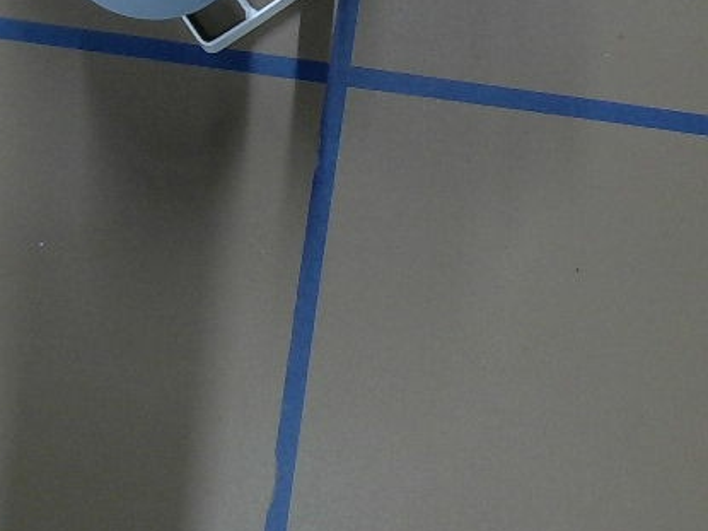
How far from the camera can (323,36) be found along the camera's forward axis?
0.372 metres

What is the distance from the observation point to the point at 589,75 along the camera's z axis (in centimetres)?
37.9

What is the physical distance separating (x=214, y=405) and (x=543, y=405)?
0.515 ft

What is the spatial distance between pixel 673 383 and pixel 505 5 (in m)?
0.201

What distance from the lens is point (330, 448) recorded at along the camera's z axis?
0.379 metres

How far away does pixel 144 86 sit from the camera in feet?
1.208

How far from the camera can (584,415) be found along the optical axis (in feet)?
1.263

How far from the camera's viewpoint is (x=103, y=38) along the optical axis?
14.42 inches

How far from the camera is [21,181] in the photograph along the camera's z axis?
1.203 feet

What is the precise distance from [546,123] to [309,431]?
0.186 m

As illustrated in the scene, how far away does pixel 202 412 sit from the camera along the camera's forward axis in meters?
0.375

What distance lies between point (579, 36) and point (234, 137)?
17.5 cm

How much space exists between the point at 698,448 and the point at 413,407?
0.461 feet

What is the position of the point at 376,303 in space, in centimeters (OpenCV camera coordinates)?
(1.1, 1.8, 37.8)

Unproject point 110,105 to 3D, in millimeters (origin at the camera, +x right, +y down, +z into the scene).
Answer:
(-115, -76, 368)

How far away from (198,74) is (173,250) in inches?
3.32

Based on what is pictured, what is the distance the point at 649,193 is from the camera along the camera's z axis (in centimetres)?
38.3

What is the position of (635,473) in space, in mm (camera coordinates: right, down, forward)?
(136, 100, 387)
